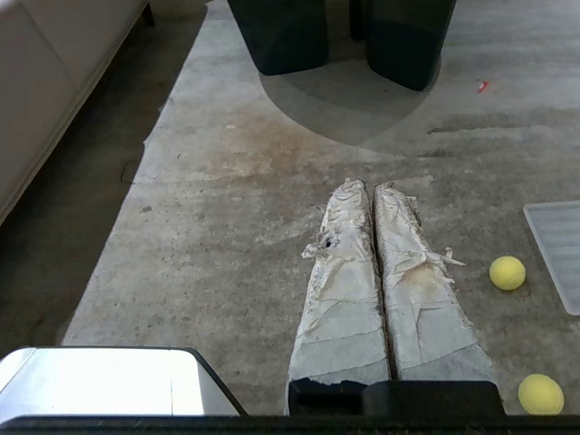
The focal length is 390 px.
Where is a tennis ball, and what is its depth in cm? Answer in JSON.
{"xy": [507, 269], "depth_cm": 73.5}
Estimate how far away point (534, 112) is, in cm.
109.1
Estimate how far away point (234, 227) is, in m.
0.898
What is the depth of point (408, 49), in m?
1.120
